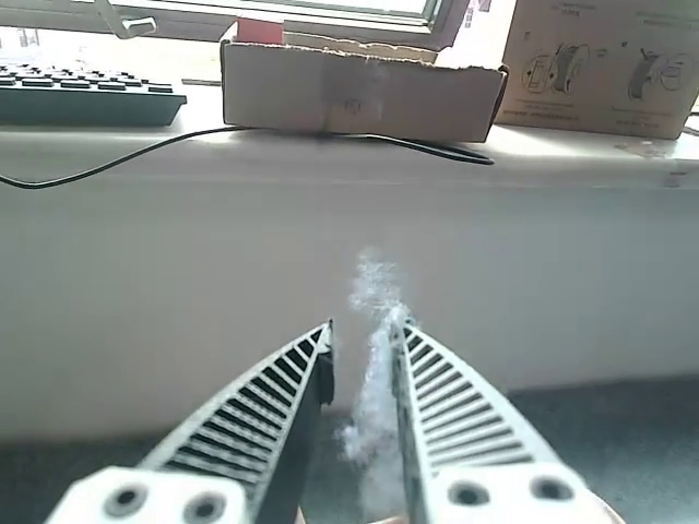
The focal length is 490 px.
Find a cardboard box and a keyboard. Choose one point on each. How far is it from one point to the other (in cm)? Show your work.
Cardboard box: at (350, 98), depth ≈ 31.1 cm
Keyboard: at (82, 100), depth ≈ 29.1 cm
Gap across the image ≈ 15.7 cm
Depth gap = 31.1 − 29.1 = 2.0 cm
Straight-line distance = √(gap across the image² + depth gap²) = √(15.7² + 2.0²) = 15.8 cm
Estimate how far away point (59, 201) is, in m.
0.320
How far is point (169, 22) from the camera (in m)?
0.596
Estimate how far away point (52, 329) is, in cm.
37.5
